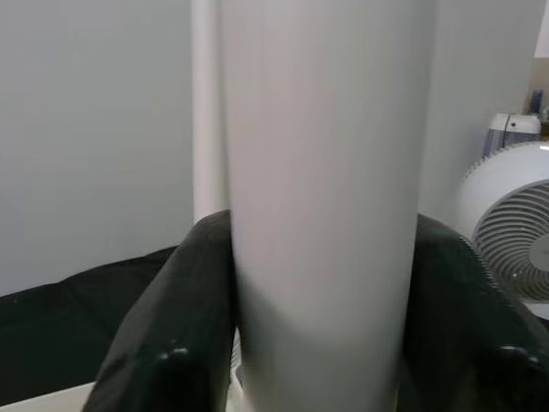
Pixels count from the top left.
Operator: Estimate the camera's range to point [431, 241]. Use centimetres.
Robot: 7.3 cm
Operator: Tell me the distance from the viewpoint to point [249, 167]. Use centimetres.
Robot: 6.5 cm
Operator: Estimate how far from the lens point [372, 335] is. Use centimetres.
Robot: 6.7 cm
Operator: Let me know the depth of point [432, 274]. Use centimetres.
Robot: 6.8 cm
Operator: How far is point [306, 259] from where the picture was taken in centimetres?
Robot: 6.3 cm
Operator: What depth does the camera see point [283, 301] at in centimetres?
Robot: 6.6 cm
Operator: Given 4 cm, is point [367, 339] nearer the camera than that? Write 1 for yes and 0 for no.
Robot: 0
